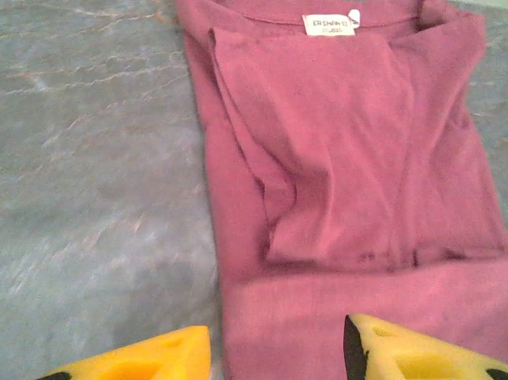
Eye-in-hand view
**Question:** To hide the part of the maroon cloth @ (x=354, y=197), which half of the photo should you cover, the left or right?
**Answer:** right

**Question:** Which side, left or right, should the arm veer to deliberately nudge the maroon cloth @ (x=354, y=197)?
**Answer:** right

